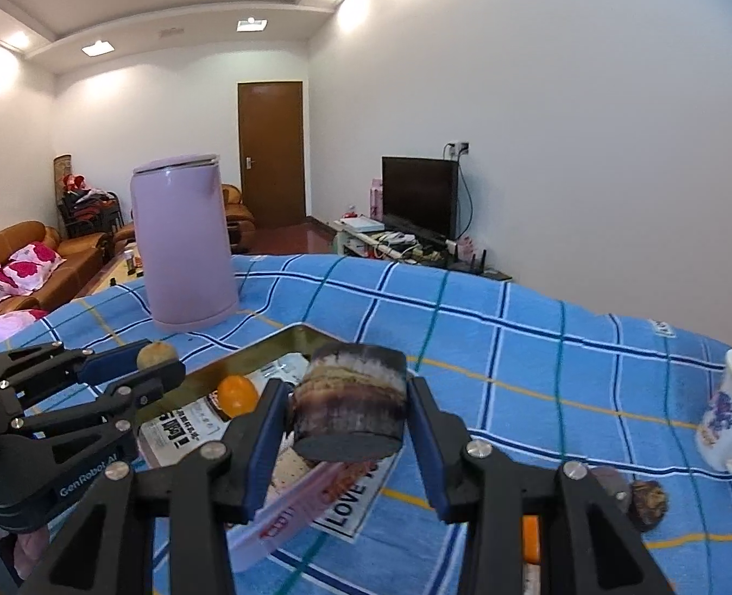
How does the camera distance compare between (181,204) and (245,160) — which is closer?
(181,204)

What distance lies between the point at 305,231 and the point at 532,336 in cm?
411.7

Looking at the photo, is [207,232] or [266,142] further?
[266,142]

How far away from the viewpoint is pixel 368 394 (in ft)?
0.326

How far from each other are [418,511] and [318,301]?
29.4cm

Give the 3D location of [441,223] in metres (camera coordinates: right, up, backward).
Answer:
(0.433, 0.421, -1.844)

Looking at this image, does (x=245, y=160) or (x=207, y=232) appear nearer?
(x=207, y=232)

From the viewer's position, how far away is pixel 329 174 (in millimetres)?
3627

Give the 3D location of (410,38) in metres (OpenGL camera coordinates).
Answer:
(0.351, 1.845, -1.839)

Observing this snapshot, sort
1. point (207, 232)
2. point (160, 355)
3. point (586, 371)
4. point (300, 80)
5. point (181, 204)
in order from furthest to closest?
point (300, 80) → point (207, 232) → point (181, 204) → point (586, 371) → point (160, 355)

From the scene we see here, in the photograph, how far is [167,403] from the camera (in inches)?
9.31

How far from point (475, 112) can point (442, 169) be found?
0.393m

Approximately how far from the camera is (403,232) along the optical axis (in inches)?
86.13

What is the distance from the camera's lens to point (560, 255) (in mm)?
1299

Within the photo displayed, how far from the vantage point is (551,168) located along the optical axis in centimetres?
123.4

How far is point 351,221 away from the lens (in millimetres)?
2511

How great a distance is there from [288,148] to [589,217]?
394.7cm

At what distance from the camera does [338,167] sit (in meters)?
3.383

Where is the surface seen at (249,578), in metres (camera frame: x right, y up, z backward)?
(-0.065, -0.166, -0.134)

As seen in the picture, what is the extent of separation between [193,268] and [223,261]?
0.161ft

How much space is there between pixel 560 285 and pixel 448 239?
68.4cm

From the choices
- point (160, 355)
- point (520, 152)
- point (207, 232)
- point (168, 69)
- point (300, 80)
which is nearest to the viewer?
point (160, 355)

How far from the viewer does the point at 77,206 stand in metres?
2.708
